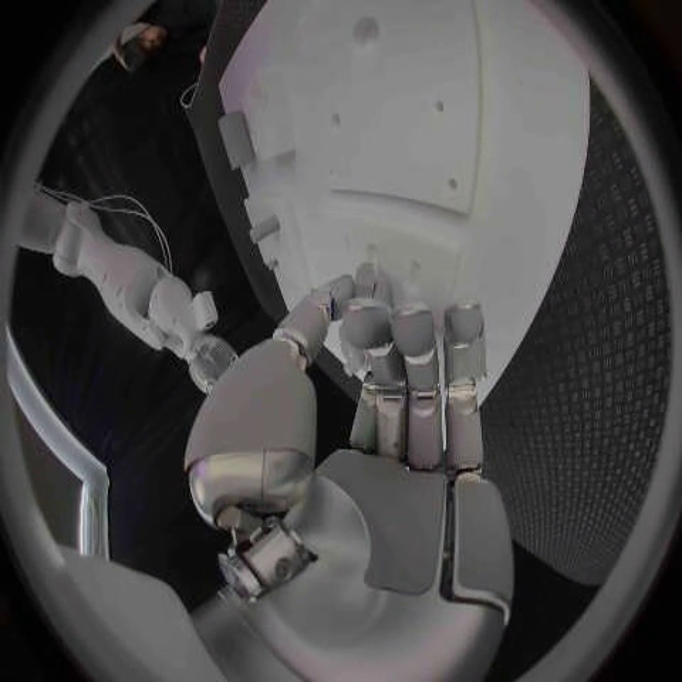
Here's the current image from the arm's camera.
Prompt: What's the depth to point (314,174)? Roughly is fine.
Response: It's 14 centimetres away.

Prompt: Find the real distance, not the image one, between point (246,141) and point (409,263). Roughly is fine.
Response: Roughly 23 centimetres.

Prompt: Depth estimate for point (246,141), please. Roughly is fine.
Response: Around 17 centimetres.

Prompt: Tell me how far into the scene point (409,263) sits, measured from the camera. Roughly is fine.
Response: Approximately 12 centimetres.

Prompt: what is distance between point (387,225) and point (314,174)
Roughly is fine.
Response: Looks like 8 centimetres.

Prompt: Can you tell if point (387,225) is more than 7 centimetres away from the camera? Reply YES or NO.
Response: YES

